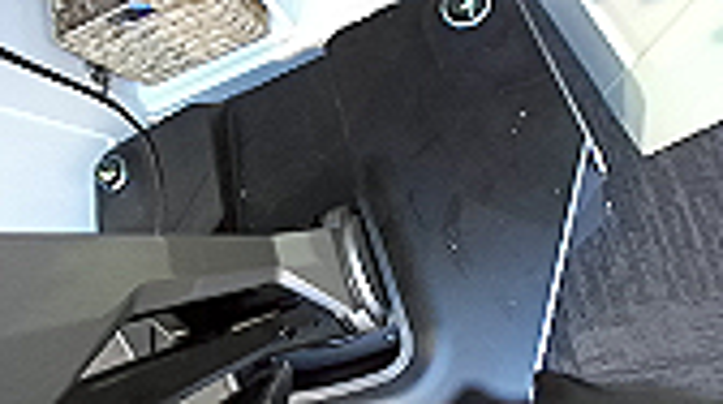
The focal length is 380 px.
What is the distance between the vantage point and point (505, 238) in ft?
1.222

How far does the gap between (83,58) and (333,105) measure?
0.528 m

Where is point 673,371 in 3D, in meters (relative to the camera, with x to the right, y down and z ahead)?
(0.499, 0.258, 0.577)

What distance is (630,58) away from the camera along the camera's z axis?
1.504 ft

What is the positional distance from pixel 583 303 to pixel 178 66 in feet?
2.823

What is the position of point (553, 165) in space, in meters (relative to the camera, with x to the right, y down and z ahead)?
(0.200, -0.040, 0.371)

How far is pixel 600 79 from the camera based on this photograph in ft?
1.802

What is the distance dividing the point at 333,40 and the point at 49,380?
1.539ft

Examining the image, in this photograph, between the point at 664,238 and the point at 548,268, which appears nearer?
the point at 548,268

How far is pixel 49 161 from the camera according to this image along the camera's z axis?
1.934 feet

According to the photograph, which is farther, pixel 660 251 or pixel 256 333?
pixel 660 251

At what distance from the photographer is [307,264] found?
286mm

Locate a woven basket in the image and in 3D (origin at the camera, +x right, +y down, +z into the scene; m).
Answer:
[161,32], at (-0.325, -0.297, 0.639)

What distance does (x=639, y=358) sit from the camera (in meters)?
0.593

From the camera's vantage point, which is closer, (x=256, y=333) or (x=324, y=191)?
(x=256, y=333)

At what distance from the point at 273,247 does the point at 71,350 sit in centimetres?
14.5

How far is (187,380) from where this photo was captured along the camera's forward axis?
0.170 m

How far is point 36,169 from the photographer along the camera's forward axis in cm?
56.9
